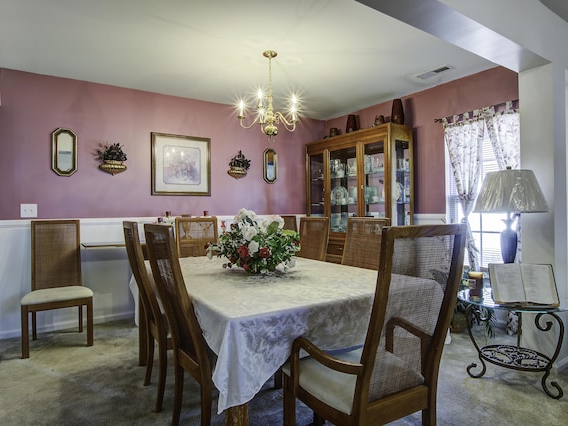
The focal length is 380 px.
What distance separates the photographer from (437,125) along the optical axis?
153 inches

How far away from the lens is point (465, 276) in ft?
11.3

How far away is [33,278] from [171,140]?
1.90 metres

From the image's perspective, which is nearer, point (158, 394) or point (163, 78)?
point (158, 394)

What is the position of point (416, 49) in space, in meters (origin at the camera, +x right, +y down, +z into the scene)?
(1.08, -1.33, 3.05)

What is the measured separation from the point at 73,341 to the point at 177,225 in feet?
4.31

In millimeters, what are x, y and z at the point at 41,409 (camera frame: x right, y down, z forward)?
(-1353, 1097, 2122)

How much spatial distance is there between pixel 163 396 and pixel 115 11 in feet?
7.81

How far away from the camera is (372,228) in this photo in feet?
8.54

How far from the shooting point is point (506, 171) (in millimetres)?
2389

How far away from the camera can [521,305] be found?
7.05 feet

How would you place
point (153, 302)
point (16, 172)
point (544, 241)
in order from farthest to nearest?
point (16, 172)
point (544, 241)
point (153, 302)

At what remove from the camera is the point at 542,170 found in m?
2.51

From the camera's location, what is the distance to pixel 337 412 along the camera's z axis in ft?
4.14

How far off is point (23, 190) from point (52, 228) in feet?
1.47

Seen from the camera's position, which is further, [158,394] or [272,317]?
[158,394]

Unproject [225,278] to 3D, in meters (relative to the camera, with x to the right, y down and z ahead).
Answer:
(-0.32, 0.36, 2.08)

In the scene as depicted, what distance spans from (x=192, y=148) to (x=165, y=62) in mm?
1205

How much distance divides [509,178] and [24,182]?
13.1 feet

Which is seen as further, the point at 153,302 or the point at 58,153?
the point at 58,153

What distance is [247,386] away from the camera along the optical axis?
134 centimetres

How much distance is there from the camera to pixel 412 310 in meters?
1.23

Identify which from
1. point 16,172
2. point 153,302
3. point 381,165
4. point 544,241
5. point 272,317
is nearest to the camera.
point 272,317
